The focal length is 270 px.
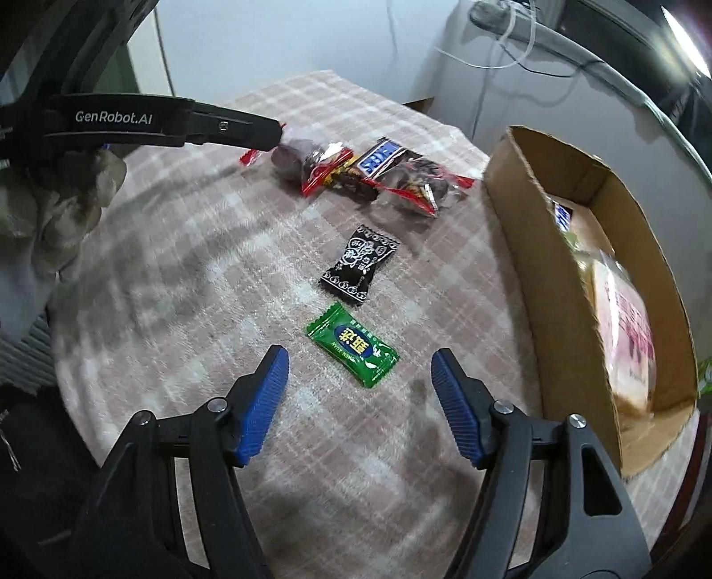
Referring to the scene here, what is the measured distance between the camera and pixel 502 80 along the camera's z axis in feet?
1.443

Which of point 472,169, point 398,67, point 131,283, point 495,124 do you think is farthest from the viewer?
point 495,124

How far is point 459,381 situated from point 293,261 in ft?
0.387

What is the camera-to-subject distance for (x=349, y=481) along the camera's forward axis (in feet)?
0.352

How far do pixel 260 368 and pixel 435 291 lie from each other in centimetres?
11.2

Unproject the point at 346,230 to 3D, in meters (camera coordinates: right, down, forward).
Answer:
(-0.007, -0.034, 0.183)

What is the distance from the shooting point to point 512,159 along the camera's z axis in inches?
6.31

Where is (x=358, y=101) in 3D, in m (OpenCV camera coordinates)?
(0.002, -0.218, 0.282)

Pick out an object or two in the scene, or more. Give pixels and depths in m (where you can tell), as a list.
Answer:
- black candy packet (359, 264): 0.159 m
- green candy packet (353, 345): 0.138 m
- cardboard box (547, 285): 0.134 m
- pink-printed bag (631, 338)

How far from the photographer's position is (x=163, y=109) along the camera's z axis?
0.073m

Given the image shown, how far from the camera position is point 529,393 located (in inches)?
5.32

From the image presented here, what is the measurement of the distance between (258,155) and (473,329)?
21.6 centimetres

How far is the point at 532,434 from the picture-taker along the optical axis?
0.063m

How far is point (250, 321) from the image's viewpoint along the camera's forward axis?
14.3 cm

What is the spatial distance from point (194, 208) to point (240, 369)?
0.132 metres

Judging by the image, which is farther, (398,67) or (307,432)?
(398,67)

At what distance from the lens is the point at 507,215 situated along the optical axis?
184 millimetres

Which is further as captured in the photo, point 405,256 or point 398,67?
point 398,67
